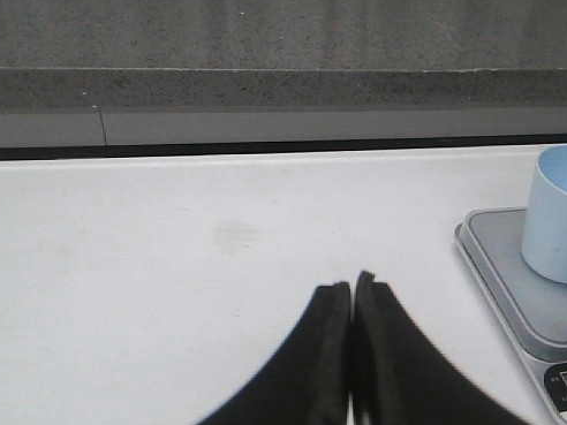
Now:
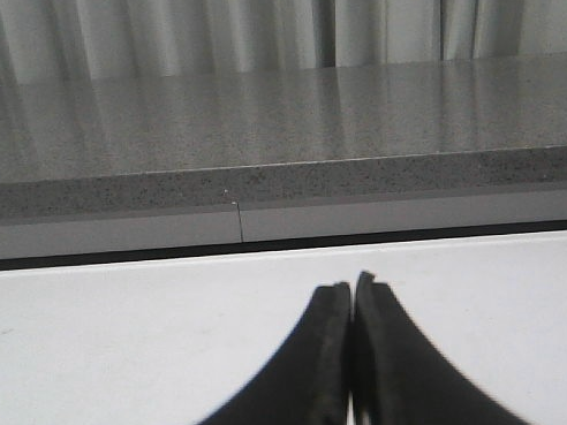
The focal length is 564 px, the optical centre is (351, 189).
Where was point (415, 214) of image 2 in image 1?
[292, 127]
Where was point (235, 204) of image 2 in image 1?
[96, 107]
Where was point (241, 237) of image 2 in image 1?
[103, 141]
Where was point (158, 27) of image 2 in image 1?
out of view
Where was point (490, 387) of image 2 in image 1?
hidden
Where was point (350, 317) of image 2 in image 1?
on the gripper
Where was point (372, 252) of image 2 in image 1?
[247, 164]
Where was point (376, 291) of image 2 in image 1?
on the gripper
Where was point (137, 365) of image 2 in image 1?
out of view
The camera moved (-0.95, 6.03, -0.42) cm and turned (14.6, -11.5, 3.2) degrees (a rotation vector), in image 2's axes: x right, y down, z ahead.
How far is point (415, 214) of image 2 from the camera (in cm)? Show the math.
Same point in image 1: (292, 127)
Lens distortion: small
Corrected for the turn = (292, 127) rotated by (-14.6, 11.5, -3.2) degrees = (407, 272)
Shift in y = 272 - 214 = 58 px
Pixels from centre = 272 - 189 = 83 px
Depth = (focal length * move down - pixels from centre * move ahead) / shift = (564 * 6.03 - 83 * (-0.42)) / 58 = (3400.92 - (-34.86)) / 58 = 3435.78 / 58 = 59.2 cm
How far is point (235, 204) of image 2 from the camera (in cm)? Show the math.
Same point in image 1: (96, 107)
Lens distortion: small
Corrected for the turn = (96, 107) rotated by (-14.6, 11.5, -3.2) degrees = (223, 263)
Shift in y = 263 - 204 = 59 px
Pixels from centre = 263 - 189 = 74 px
Depth = (focal length * move down - pixels from centre * move ahead) / shift = (564 * 6.03 - 74 * (-0.42)) / 59 = (3400.92 - (-31.08)) / 59 = 3432 / 59 = 58.2 cm
